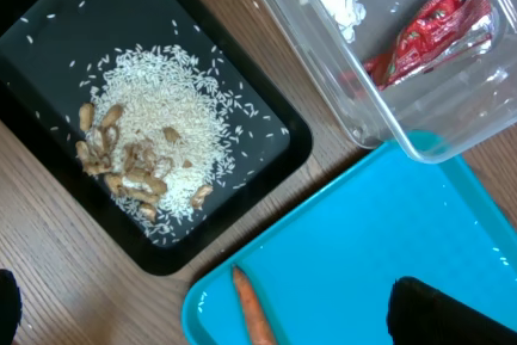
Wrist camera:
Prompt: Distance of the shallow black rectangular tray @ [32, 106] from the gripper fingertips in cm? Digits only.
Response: 31

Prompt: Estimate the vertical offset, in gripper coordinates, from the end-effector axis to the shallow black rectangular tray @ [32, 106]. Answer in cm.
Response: down 4

